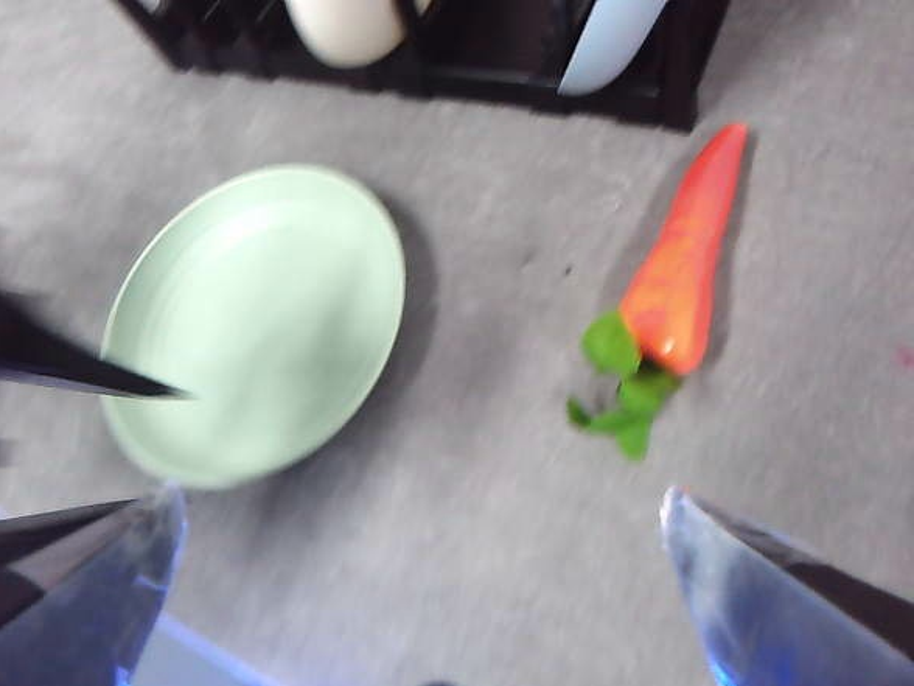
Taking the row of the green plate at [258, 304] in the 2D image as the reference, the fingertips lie below it.
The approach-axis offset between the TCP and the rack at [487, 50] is 36.9 cm.
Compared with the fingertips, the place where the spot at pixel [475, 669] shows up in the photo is lower.
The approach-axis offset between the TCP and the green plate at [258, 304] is 31.3 cm.
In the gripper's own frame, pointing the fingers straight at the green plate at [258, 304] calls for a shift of 10.7 cm to the left and 4.8 cm down.
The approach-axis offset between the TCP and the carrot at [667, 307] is 18.8 cm.
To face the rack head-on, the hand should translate 3.8 cm to the right and 10.0 cm up.
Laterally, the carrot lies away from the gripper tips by 10.8 cm to the right.
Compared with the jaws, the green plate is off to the left.
